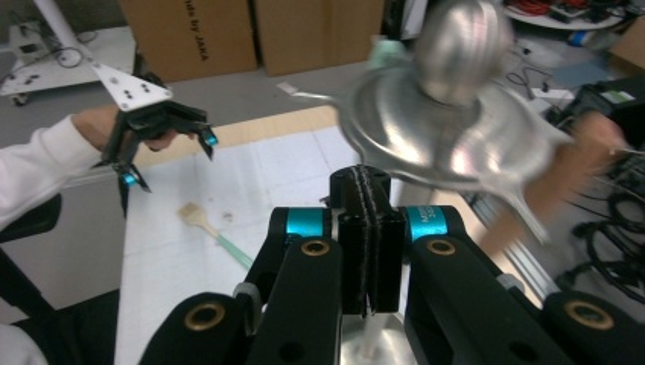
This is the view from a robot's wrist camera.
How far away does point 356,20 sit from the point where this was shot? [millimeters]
1880mm
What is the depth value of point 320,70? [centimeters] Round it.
203cm
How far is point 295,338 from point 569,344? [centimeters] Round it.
4cm
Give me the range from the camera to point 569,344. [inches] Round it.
2in
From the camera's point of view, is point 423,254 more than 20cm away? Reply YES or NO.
NO
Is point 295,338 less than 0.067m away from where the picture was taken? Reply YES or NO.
YES
